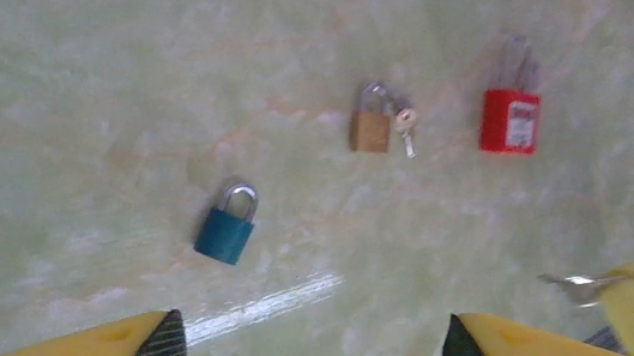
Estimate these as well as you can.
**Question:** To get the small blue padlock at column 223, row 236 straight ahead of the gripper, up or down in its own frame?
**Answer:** down

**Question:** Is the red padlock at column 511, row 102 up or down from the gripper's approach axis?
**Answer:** down

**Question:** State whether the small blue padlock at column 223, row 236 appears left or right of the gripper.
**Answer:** left

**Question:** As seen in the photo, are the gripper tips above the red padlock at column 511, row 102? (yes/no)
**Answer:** no

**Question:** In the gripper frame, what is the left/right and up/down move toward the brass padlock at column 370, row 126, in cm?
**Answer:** 3.2 cm to the right; 5.0 cm down

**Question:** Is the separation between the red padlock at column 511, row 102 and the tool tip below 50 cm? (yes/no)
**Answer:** yes

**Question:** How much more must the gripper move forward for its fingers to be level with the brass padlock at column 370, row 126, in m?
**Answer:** 0.191 m

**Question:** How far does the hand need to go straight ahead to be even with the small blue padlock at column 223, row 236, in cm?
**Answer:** 12.4 cm

